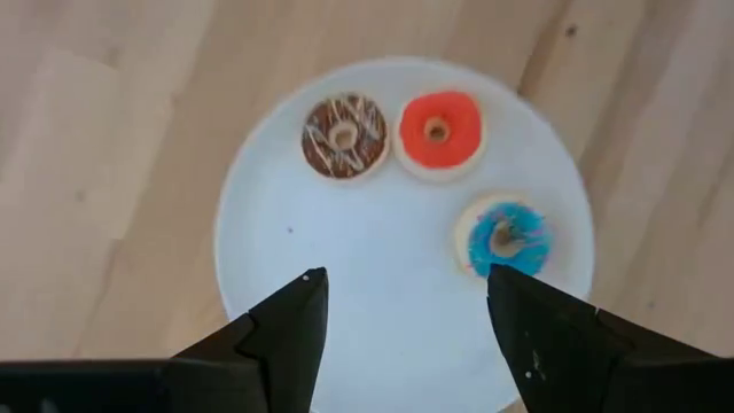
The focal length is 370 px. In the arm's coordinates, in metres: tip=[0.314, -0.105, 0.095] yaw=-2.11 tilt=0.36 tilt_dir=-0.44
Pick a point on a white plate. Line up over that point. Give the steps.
White plate: at (286, 230)
Where the gripper would land: (395, 245)
Gap right in the image ≈ -0.063 m
Gap up in the image ≈ 0.010 m
Image right, in the arm's axes = (cos(yaw), sin(yaw)) = (cos(-2.11), sin(-2.11)) = (-0.513, -0.858)
Image up, in the arm's axes = (-sin(yaw), cos(yaw)) = (0.858, -0.513)
Move = gap right × image right + gap up × image up = -0.063 × (-0.513, -0.858) + 0.010 × (0.858, -0.513) = (0.041, 0.049) m
Target = tip + move = (0.314, -0.105) + (0.041, 0.049) = (0.355, -0.056) m
Distance to move = √(0.041² + 0.049²) = 0.064 m
Lined up to begin with (within 0.02 m)? 0.064 ≥ 0.02, so no
